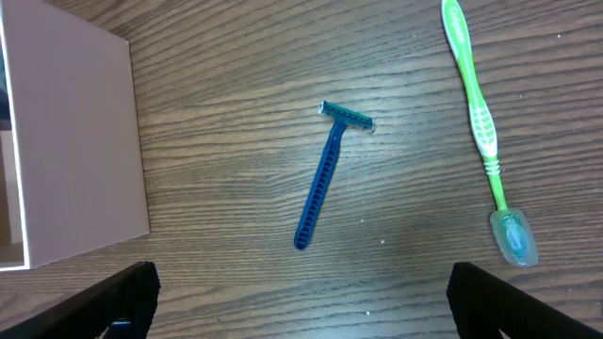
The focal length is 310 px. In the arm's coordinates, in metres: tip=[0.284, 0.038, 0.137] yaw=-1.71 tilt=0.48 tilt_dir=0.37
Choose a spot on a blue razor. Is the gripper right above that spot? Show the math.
Blue razor: pixel (346, 117)
Spot straight below the gripper: (345, 210)
Offset right in the image ≈ 0.001 m
Offset up in the image ≈ 0.071 m
Image right, in the arm's axes = (cos(yaw), sin(yaw)) = (cos(-1.71), sin(-1.71)) = (-0.139, -0.990)
Image up, in the arm's axes = (-sin(yaw), cos(yaw)) = (0.990, -0.139)
Move = offset right × image right + offset up × image up = 0.001 × (-0.139, -0.990) + 0.071 × (0.990, -0.139) = (0.070, -0.011) m
New position = tip + move = (0.284, 0.038) + (0.070, -0.011) = (0.354, 0.027) m
Distance to move = √(0.070² + (-0.011)²) = 0.071 m
Lined up (within 0.02 m)? 0.071 ≥ 0.02, so no
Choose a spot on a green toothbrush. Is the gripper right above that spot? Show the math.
Green toothbrush: pixel (512, 230)
Spot straight below the gripper: (345, 210)
Offset right in the image ≈ 0.107 m
Offset up in the image ≈ -0.004 m
Image right, in the arm's axes = (cos(yaw), sin(yaw)) = (cos(-1.71), sin(-1.71)) = (-0.139, -0.990)
Image up, in the arm's axes = (-sin(yaw), cos(yaw)) = (0.990, -0.139)
Move = offset right × image right + offset up × image up = 0.107 × (-0.139, -0.990) + (-0.004) × (0.990, -0.139) = (-0.019, -0.105) m
New position = tip + move = (0.284, 0.038) + (-0.019, -0.105) = (0.265, -0.067) m
Distance to move = √((-0.019)² + (-0.105)²) = 0.107 m
Lined up (within 0.02 m)? 0.107 ≥ 0.02, so no
